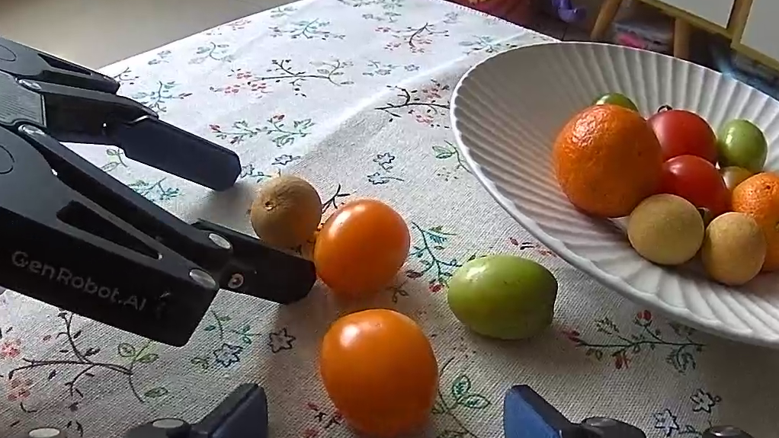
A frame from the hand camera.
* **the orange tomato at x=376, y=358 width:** 3 cm.
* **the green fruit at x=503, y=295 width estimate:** 3 cm.
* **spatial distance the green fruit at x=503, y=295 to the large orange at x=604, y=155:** 6 cm.
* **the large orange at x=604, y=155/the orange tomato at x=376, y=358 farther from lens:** The large orange.
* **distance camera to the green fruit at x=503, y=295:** 17 cm.
